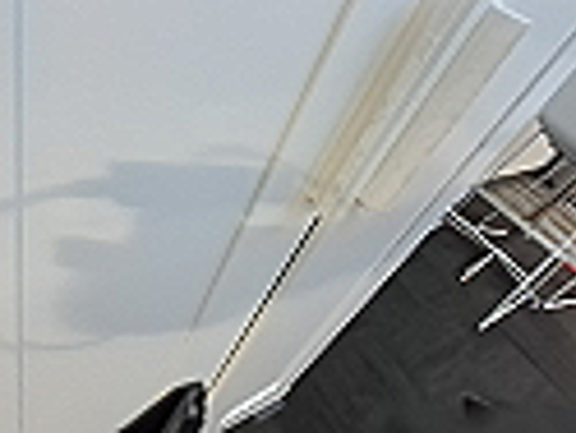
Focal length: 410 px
Query: If you measured straight from the surface at (463, 352) to the surface at (458, 246) with a ruler, what would you get? I need it in meters.
Result: Roughly 0.73 metres
Query: Kindly provide the distance between the surface at (205, 310) and the surface at (546, 306). I need it in meters.
Result: Roughly 2.22 metres
Query: Which is nearer to the camera, would you say: the surface at (352, 48) or the surface at (546, 306)?
Result: The surface at (352, 48)
Query: The surface at (205, 310) or the surface at (407, 333): which one is farther away from the camera?
Result: The surface at (407, 333)
Query: I'd like to know the distance between the surface at (546, 356) and the surface at (352, 48). I need it in meters.
Result: Roughly 2.05 metres
